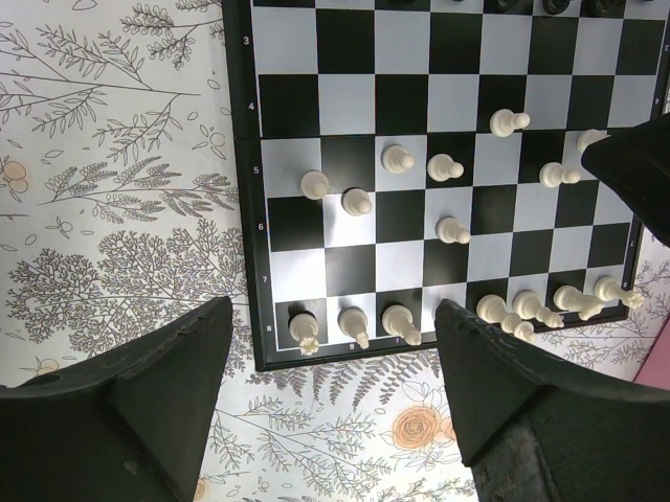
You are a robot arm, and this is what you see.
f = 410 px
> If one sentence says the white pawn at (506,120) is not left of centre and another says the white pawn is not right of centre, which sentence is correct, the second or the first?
the first
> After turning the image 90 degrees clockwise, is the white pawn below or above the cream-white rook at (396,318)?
below
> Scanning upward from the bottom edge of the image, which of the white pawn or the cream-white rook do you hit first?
the cream-white rook
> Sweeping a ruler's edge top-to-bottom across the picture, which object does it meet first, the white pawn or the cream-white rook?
the white pawn
